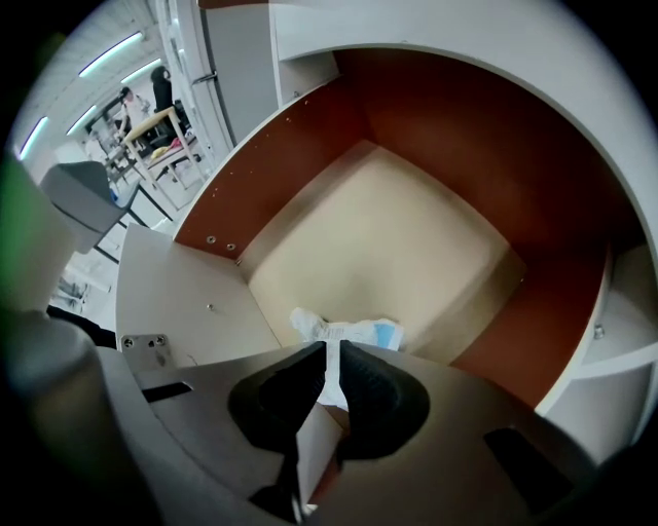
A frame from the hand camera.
[INFO] the surface at (336, 136) camera range: 19 cm
[INFO] the surface at (325, 283) camera range: 18 cm
[INFO] the surface at (402, 299) camera range: 15 cm
[INFO] the surface at (443, 291) camera range: 14 cm
[INFO] the surface at (245, 326) camera range: 18 cm
[INFO] the surface at (429, 256) camera range: 15 cm
